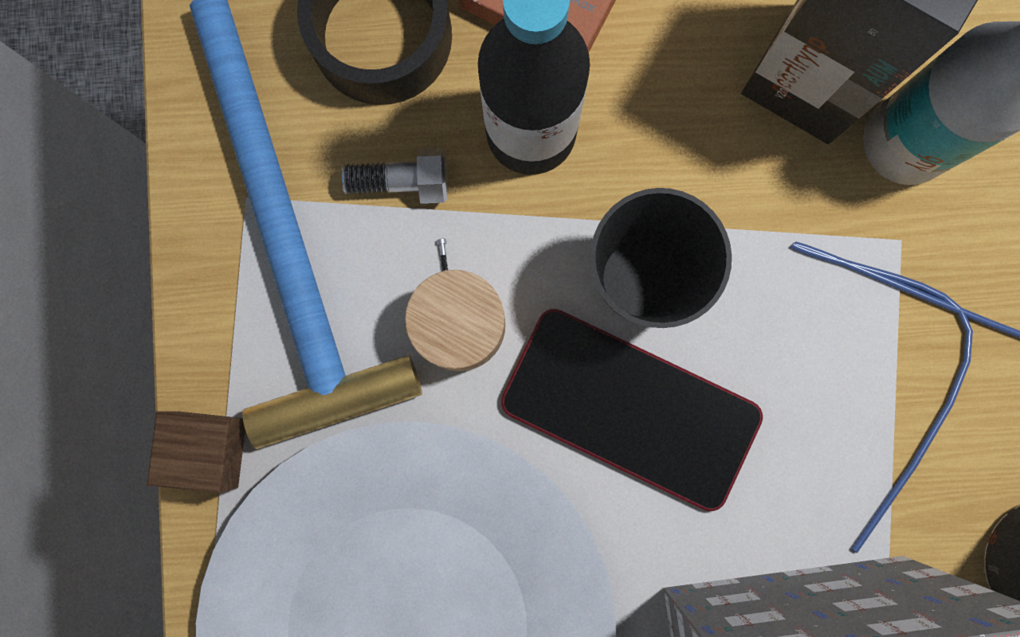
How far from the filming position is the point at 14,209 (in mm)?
1048

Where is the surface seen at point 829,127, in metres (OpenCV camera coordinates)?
(0.202, -0.121, 0.684)

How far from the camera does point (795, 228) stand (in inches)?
27.91

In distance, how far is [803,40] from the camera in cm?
59.4

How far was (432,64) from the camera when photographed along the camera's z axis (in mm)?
689

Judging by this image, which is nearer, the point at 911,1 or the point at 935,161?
the point at 911,1

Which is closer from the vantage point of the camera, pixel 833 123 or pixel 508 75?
pixel 508 75

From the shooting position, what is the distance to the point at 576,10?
694 millimetres

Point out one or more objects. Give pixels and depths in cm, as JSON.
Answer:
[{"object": "cube", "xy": [196, 451], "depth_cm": 65.4}]

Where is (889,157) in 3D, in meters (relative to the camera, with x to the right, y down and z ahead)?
(0.239, -0.101, 0.681)

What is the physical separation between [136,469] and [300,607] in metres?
0.724

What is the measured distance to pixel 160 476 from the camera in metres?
0.653

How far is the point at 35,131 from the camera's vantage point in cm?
110.5

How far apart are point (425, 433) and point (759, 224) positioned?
0.255 metres

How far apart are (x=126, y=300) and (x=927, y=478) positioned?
3.232ft

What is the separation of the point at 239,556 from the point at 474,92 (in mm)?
336

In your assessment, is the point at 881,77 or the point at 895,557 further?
the point at 895,557

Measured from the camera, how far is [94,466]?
47.32 inches
